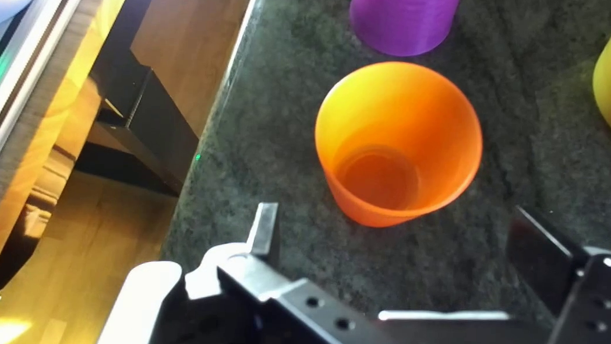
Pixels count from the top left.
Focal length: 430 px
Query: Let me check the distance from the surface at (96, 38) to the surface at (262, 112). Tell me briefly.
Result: 283 millimetres or so.
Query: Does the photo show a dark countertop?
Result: yes
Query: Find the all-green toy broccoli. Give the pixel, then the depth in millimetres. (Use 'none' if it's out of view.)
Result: none
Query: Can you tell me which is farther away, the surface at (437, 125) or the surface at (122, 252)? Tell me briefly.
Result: The surface at (122, 252).
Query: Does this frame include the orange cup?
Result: yes
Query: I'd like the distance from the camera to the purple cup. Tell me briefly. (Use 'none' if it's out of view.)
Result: Approximately 272 millimetres.
